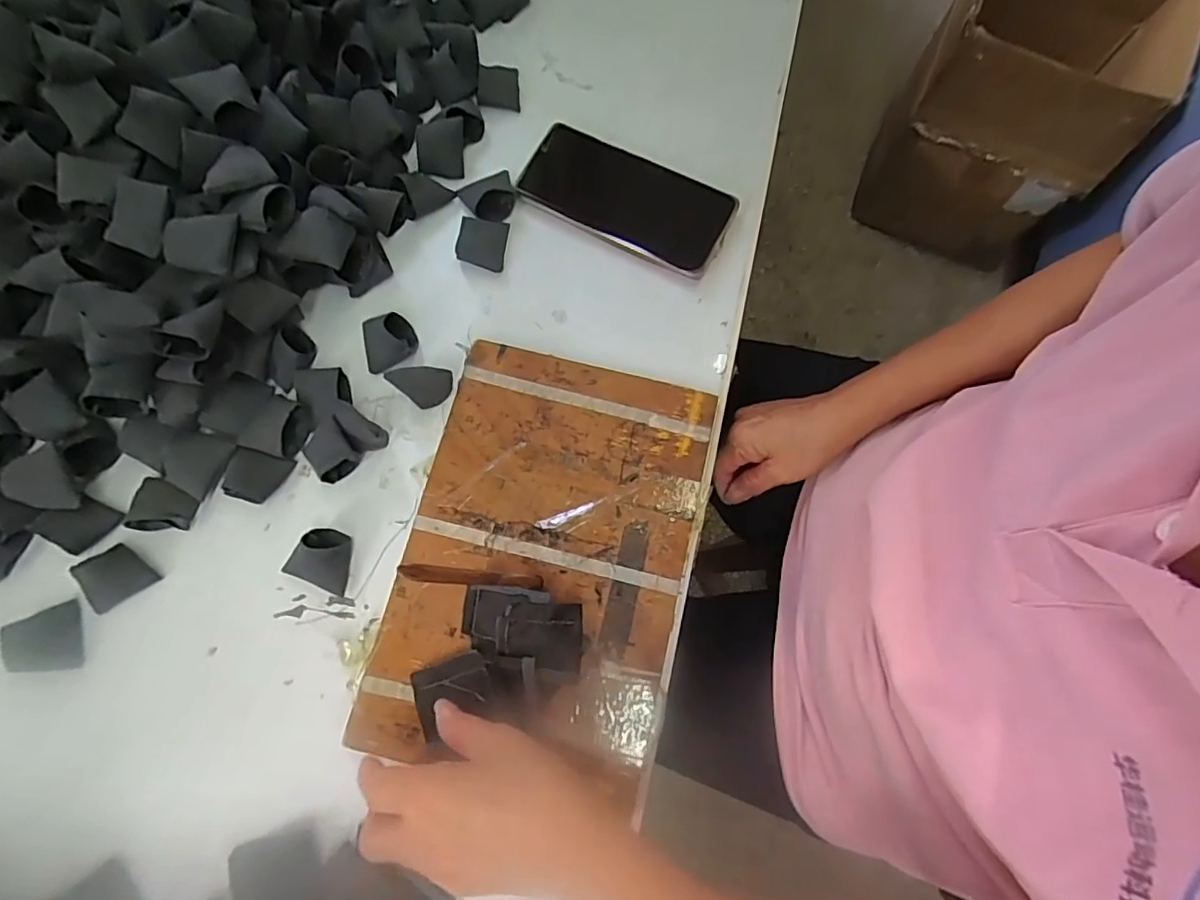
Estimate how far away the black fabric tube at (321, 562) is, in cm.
37.0
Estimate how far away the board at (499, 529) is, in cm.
37.7
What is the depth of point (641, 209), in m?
0.43
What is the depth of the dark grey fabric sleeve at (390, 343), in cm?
40.7
